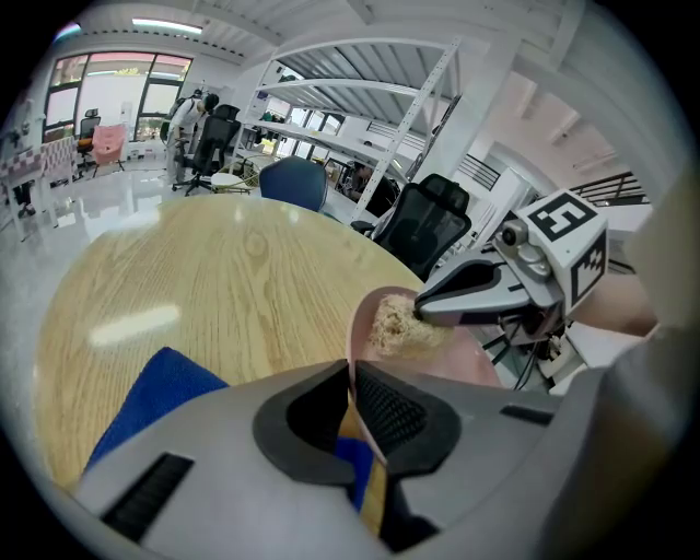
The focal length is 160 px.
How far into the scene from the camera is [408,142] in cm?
389.7

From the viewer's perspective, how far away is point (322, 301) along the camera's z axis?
0.628 feet

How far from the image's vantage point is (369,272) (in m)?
0.302

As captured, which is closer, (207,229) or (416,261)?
(207,229)

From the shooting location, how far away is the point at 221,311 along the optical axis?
122 mm

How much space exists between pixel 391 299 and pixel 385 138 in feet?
21.721

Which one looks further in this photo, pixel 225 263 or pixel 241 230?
pixel 241 230

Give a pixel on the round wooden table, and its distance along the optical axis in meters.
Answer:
[220,275], 0.148 meters

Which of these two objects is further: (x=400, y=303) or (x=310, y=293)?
(x=310, y=293)

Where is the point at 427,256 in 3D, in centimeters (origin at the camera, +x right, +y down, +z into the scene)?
(54.4, -16.5, 109.6)

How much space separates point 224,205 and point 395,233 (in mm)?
1102

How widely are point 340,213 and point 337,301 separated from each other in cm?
95.0

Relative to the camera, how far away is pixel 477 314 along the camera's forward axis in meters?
0.120

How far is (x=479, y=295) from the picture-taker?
0.403 feet

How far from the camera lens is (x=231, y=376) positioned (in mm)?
91

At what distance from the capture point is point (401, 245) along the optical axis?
117.0cm

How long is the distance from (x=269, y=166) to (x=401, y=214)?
0.940 m

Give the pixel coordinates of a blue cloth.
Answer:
(159, 395)

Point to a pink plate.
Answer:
[481,360]

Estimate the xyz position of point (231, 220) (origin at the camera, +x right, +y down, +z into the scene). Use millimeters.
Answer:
(-191, -97, 226)
